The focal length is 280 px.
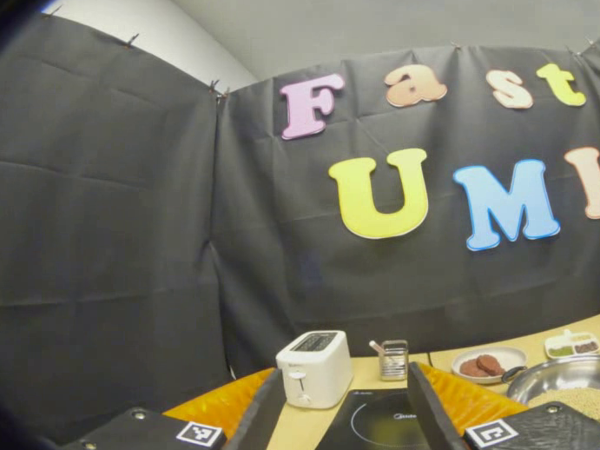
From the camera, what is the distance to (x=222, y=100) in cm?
127.4

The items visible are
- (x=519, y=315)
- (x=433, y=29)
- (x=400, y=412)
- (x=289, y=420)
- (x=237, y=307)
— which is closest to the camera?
(x=400, y=412)

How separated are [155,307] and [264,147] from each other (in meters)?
0.797

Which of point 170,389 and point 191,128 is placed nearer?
point 170,389

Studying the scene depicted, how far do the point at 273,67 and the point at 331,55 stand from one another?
1.975 ft

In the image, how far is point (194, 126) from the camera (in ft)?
3.733

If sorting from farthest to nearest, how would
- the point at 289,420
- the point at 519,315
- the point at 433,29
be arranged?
1. the point at 433,29
2. the point at 519,315
3. the point at 289,420

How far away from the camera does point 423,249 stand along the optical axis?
0.834m

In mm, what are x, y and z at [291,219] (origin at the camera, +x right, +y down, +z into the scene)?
(-32, -23, 1000)

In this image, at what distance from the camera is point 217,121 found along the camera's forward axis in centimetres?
123.3

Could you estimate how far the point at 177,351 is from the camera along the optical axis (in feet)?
2.543

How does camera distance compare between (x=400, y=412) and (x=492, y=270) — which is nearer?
(x=400, y=412)

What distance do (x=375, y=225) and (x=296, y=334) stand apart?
53.3 cm

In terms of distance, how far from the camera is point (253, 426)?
0.090 metres

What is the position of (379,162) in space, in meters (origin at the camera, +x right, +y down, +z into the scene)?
(0.275, -0.251, 0.925)

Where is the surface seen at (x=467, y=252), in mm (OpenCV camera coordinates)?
(538, 100, 777)

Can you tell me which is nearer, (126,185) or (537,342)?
(537,342)

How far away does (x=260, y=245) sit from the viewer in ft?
3.344

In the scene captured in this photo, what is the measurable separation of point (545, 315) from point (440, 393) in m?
0.946

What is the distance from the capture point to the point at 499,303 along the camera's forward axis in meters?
0.703

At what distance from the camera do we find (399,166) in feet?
2.945

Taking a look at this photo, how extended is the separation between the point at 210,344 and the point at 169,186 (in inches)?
26.34

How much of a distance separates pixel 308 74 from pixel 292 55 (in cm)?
151.2
